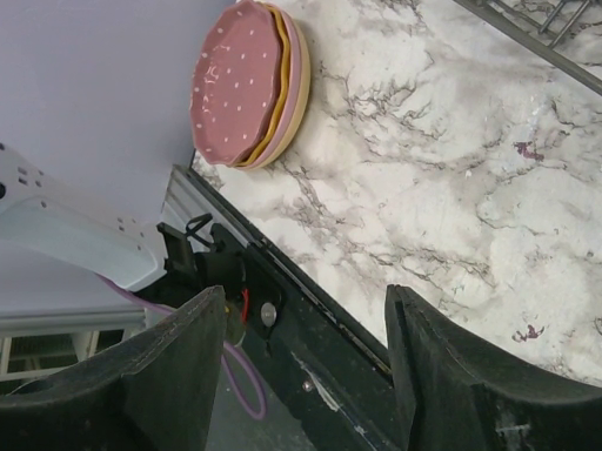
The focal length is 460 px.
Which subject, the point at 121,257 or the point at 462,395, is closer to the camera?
the point at 462,395

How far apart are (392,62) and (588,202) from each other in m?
0.228

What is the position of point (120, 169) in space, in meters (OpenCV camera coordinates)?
(-0.296, -0.092, 0.775)

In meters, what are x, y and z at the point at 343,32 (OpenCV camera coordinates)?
(0.047, -0.209, 0.499)

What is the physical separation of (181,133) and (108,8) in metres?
0.213

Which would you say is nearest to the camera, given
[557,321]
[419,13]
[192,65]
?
[557,321]

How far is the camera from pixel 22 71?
641 millimetres

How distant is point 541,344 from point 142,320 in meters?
0.751

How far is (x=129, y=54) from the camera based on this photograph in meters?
0.700

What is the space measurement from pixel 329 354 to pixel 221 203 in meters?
0.302

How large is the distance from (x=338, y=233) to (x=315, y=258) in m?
0.045

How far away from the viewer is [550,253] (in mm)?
314

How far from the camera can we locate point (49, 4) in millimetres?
623

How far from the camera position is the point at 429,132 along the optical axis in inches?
15.84

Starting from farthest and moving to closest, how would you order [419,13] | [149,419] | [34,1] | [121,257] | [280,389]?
[34,1] → [280,389] → [121,257] → [419,13] → [149,419]

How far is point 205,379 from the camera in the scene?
0.122m

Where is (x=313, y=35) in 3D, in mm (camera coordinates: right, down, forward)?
(15, -222, 542)

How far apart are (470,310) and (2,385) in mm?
2335

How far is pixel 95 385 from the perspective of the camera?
74 mm

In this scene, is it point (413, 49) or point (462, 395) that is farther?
point (413, 49)

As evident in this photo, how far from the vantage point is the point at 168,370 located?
0.097 m

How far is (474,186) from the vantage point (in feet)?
1.195

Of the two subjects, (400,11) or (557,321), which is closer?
(557,321)
